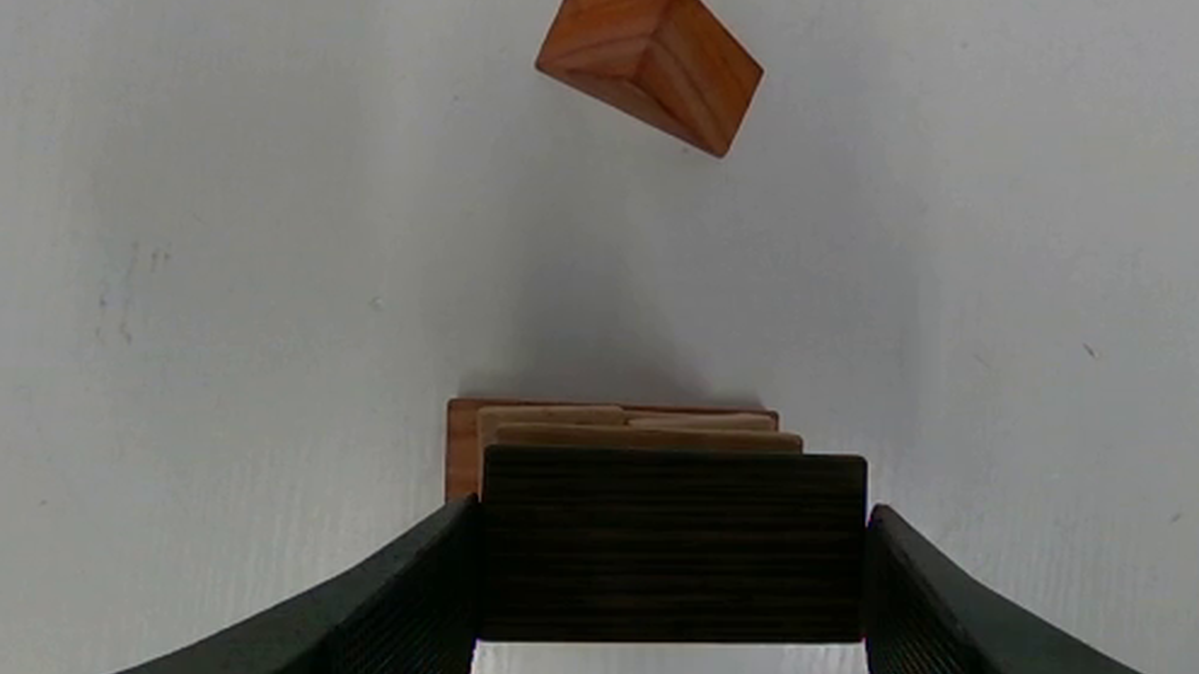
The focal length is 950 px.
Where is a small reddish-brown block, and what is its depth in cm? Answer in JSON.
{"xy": [641, 44], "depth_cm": 24.1}
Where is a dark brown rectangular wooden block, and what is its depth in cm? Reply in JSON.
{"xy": [612, 544], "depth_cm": 14.2}
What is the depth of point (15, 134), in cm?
24.8
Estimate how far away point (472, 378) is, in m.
0.26
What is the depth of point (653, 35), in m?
0.24
